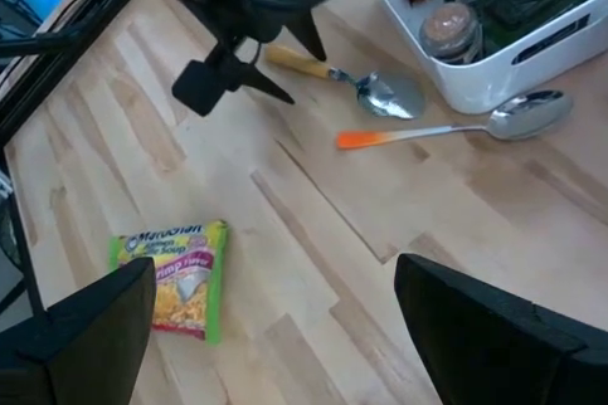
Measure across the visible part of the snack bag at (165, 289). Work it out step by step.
Actual size: about 9.8 cm
Endpoints: (162, 329), (170, 229)
Size in pixels = sqrt((170 - 162)^2 + (329 - 229)^2) = 100 px
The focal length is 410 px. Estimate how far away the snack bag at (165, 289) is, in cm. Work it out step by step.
Distance from the camera = focal length * actual size / size in pixels = 410 * 9.8 / 100 = 40.2 cm
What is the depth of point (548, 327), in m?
0.069
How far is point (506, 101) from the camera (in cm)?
29.8
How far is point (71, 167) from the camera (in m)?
0.584
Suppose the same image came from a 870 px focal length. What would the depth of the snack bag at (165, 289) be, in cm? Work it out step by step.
Distance from the camera = focal length * actual size / size in pixels = 870 * 9.8 / 100 = 85.3 cm
